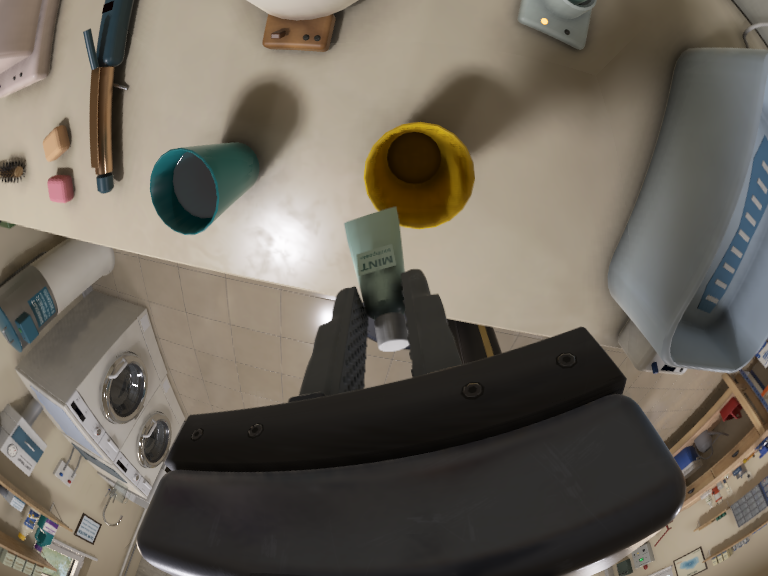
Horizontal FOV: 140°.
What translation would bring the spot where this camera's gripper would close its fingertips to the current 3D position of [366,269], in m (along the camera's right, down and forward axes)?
(-0.009, -0.013, 0.003)

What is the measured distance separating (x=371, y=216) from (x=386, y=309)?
0.067m

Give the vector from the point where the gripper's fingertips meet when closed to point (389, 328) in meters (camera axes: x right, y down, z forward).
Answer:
(0.002, 0.014, -0.014)

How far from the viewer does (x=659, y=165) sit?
225 millimetres

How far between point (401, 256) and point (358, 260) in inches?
0.90

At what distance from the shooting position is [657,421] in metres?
2.043

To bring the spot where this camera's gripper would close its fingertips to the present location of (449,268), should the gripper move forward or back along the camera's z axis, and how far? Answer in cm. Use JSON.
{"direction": "forward", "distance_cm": 17.4}

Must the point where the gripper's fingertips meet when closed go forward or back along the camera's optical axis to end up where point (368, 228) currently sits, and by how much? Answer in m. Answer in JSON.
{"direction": "forward", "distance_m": 0.025}

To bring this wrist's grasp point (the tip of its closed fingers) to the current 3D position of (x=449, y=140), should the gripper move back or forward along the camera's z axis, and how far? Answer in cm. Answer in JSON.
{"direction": "forward", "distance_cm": 4.0}

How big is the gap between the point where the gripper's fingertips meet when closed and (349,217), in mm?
171

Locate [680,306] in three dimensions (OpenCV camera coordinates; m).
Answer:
(0.266, 0.017, 0.192)

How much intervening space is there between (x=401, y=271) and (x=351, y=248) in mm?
36

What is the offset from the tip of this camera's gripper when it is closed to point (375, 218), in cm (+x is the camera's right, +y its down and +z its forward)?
(-0.5, -4.6, 2.8)

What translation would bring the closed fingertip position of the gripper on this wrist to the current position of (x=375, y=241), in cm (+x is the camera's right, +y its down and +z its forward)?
(-0.5, -3.0, 1.6)

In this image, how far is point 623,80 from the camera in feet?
0.665

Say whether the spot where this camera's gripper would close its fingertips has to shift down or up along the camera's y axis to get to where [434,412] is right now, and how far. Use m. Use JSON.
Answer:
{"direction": "down", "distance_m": 0.020}

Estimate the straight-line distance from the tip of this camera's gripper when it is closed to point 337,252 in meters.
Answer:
0.183

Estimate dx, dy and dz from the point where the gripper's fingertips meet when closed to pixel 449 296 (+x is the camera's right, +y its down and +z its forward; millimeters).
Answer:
(74, 6, 192)

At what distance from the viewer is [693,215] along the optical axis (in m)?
0.182

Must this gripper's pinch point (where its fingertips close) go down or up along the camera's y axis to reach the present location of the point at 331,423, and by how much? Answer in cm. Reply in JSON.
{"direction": "down", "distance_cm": 2.5}
